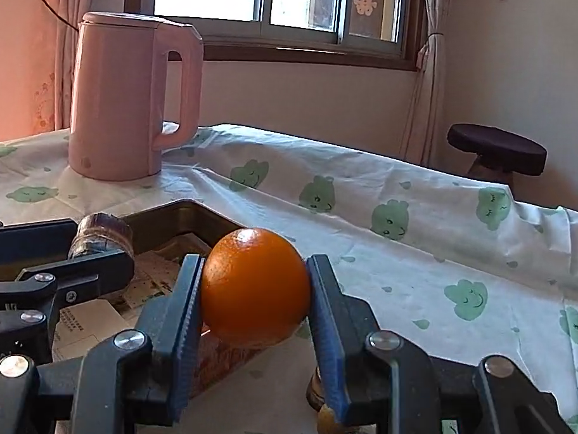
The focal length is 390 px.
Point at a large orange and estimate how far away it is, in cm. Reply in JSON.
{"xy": [256, 287], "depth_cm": 10.4}
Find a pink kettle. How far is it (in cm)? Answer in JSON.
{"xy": [119, 138], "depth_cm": 48.9}
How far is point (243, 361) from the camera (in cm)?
23.3
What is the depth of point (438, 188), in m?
0.42
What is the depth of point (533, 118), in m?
1.94
